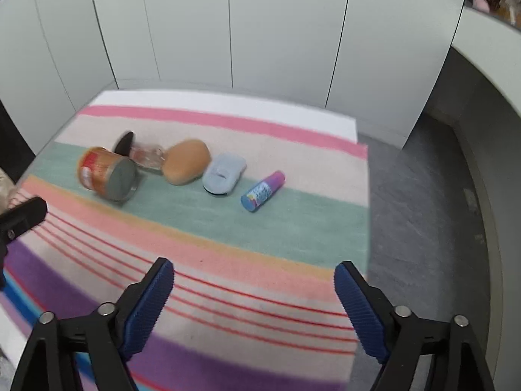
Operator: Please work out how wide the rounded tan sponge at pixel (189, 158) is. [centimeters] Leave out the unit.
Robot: 6.3
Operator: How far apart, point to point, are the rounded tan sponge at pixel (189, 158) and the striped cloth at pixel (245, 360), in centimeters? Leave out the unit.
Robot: 22.8
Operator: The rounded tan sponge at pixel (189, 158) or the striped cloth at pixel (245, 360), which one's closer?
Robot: striped cloth
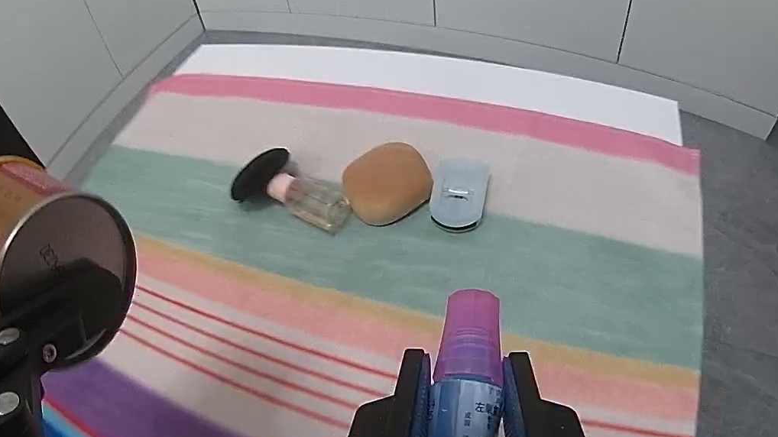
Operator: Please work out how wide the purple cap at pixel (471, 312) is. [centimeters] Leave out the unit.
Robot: 1.4
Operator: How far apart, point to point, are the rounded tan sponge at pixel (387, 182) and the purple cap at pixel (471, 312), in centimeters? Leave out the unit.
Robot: 21.5
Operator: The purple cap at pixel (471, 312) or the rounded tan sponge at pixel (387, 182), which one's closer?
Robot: purple cap
